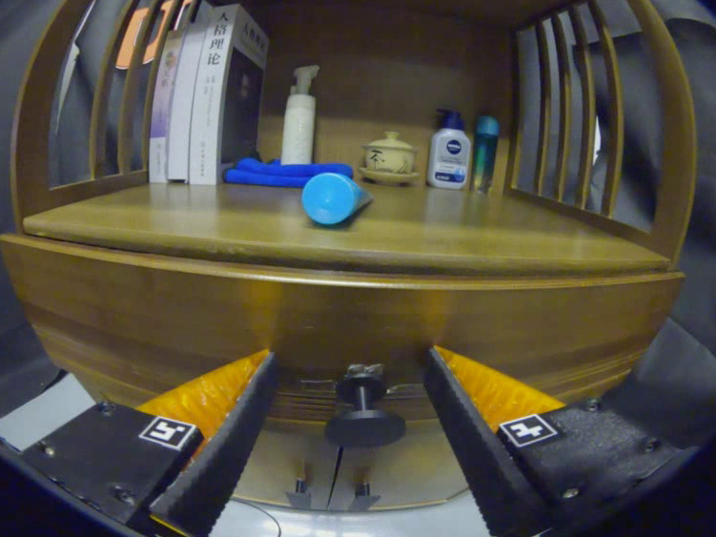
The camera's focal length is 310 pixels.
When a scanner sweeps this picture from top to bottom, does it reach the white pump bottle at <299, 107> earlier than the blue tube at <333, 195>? Yes
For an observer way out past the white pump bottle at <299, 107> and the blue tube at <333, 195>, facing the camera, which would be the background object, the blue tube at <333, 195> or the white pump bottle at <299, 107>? The blue tube
